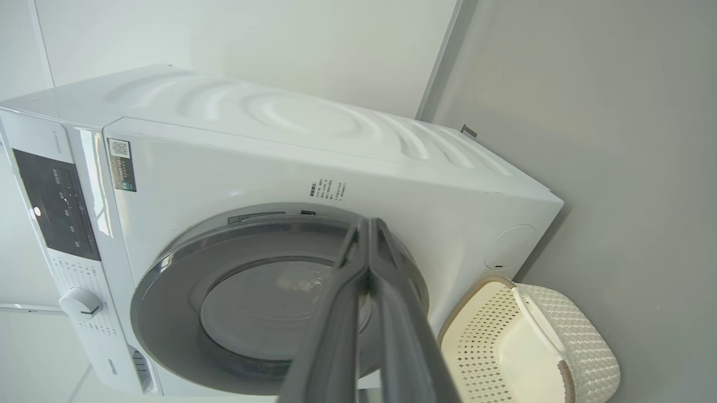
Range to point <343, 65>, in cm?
78.8
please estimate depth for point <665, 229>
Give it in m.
0.299
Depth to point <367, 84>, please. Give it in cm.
82.2
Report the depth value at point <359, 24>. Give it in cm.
74.0
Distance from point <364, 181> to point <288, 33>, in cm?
62.4
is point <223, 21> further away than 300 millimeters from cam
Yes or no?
Yes.
